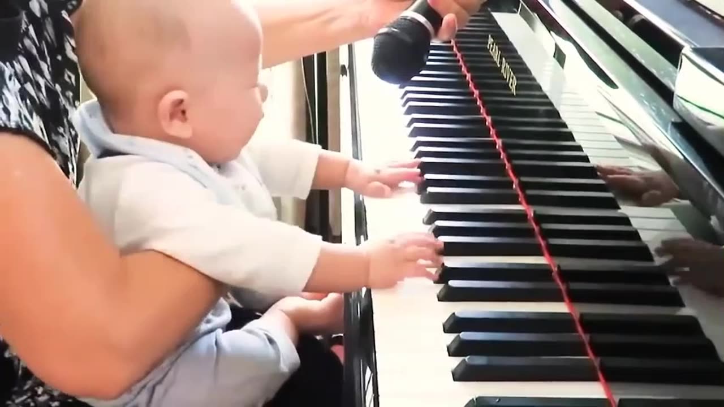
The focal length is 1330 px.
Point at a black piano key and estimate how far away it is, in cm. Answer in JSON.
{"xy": [568, 324], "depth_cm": 48.7}
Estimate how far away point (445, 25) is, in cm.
60.4
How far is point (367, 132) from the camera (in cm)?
64.5
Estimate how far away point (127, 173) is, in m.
0.508
